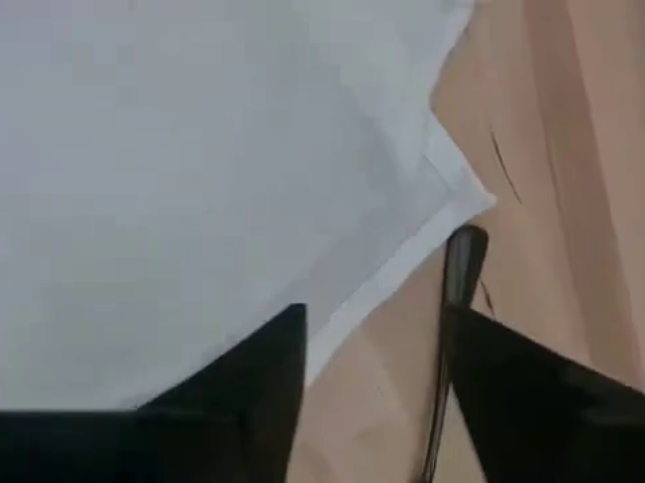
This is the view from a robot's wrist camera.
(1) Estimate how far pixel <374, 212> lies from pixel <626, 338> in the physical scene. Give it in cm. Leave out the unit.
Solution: 16.1
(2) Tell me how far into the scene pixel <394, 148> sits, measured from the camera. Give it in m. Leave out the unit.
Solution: 0.175
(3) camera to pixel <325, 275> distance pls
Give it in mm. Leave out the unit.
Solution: 184
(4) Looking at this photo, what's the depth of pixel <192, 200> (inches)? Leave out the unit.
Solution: 6.5
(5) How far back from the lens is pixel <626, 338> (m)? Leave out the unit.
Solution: 0.226
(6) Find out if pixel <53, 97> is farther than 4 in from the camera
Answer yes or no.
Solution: Yes.
